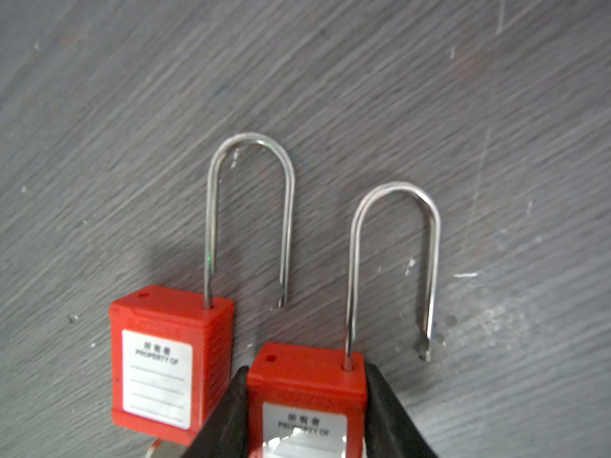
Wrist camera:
> Which one is more distant from the lens: the surface at (87, 61) or the red padlock seen at (308, 390)?
The surface at (87, 61).
> Determine whether the surface at (18, 380) is located at a distance greater than 6 cm from the camera.
Yes.
> what's the real distance the surface at (434, 203) to the red padlock seen at (308, 390)
6.7 cm.
> How far is the surface at (577, 371) from where the picture was taken?
8.3 cm.
> Need depth of the surface at (434, 203) from the camera.
8.4 cm.
> How far does the surface at (194, 142) lie from the point of view of this shot?
9.7 cm.
> Where along the depth axis is the surface at (173, 437), counting from the camera?
9.3 cm.
